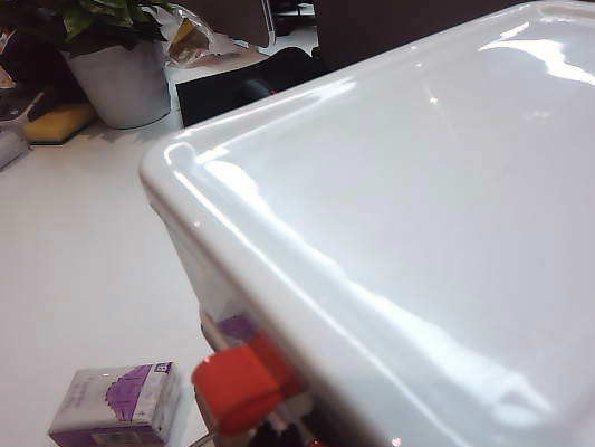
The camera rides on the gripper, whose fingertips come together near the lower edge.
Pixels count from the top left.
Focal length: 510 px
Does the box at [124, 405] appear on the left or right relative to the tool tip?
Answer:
Left.
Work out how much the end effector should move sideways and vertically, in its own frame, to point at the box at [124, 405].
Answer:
Left: 13.2 centimeters, down: 18.8 centimeters.
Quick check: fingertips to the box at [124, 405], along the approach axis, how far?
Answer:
17.3 centimeters.
